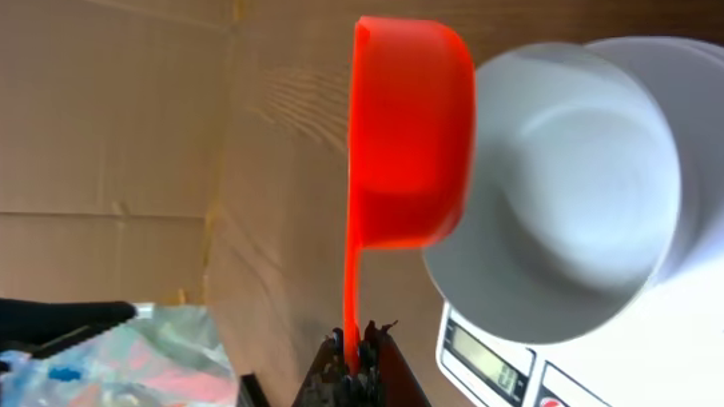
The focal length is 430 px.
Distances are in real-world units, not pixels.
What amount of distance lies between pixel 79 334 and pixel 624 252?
26.2cm

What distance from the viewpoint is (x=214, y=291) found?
0.878 metres

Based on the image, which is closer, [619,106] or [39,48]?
[619,106]

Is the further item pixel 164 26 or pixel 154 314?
pixel 154 314

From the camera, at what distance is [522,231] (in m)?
0.222

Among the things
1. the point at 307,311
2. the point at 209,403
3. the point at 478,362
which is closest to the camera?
the point at 478,362

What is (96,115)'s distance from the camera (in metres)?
0.760

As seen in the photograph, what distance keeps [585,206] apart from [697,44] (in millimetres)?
74

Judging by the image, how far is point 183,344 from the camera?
99.3cm

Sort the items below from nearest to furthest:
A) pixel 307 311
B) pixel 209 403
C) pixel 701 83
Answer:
pixel 701 83 < pixel 307 311 < pixel 209 403

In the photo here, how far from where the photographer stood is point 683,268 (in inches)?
6.46

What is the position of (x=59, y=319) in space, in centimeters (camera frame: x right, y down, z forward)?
(-15.0, 5.7, 20.6)

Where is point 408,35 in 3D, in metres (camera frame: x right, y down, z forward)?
(0.011, -0.041, 0.107)

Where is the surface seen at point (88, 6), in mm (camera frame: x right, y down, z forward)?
(-455, -330, 708)

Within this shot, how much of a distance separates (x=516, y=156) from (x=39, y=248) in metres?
0.881

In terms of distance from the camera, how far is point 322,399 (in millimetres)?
70

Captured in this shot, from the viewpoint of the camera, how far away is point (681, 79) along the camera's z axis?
0.550 ft

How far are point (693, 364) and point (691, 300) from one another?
0.104 feet

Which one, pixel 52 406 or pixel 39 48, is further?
pixel 52 406

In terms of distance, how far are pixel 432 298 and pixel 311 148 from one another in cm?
26.0

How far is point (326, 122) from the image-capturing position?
1.625 feet

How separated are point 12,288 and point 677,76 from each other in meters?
0.994

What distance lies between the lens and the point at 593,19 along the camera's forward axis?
24.0 centimetres
